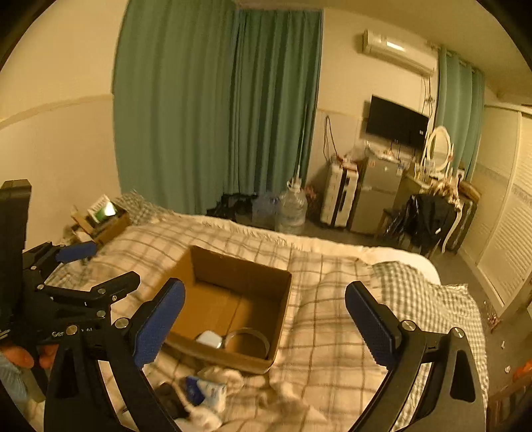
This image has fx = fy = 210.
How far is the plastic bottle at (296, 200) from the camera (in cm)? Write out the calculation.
Physical span ≈ 24.9 cm
Edges: (279, 198), (307, 202)
Apparent span = √((307 - 279)² + (202 - 198)²) = 28 px
Distance from the camera = focal length · physical span / apparent span = 210 · 24.9 / 28 = 186.8 cm
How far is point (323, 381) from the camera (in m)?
0.245
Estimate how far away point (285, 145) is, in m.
2.201
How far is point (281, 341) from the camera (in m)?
0.361
